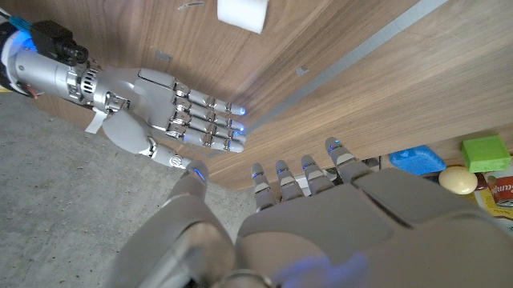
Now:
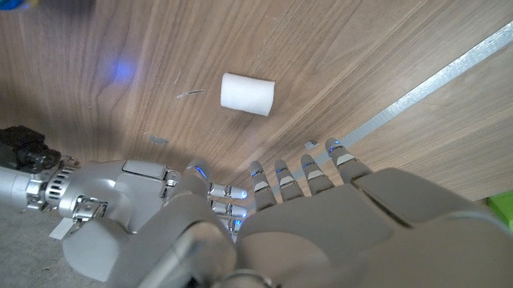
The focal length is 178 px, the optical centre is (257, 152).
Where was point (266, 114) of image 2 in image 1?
[259, 31]
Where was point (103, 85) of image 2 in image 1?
out of view
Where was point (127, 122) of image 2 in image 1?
[134, 34]
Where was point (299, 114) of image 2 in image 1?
[291, 36]
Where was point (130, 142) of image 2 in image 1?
[137, 55]
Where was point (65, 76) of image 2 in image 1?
out of view
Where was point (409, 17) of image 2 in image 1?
out of view
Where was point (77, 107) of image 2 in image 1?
[86, 13]
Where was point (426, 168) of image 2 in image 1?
[403, 103]
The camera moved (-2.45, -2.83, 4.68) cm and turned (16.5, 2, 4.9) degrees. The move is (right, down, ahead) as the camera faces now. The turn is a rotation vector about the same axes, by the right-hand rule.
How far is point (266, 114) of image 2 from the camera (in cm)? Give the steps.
Match in image 1: (259, 31)
Lens distortion: small, but non-square pixels can throw off triangulation
Estimated depth: about 19.2 cm
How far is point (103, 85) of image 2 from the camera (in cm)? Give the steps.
Match in image 1: out of view, so can't triangulate
Estimated depth: about 21.9 cm
